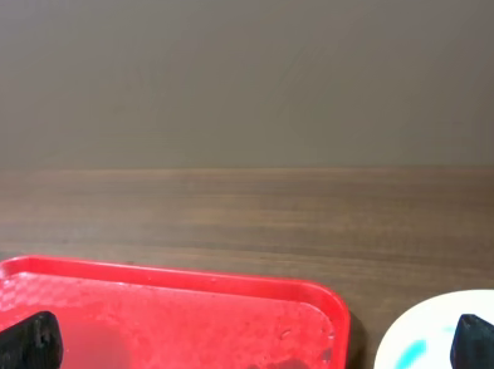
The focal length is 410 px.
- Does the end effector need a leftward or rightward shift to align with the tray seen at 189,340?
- left
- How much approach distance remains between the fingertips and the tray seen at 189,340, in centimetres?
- 18.0 centimetres
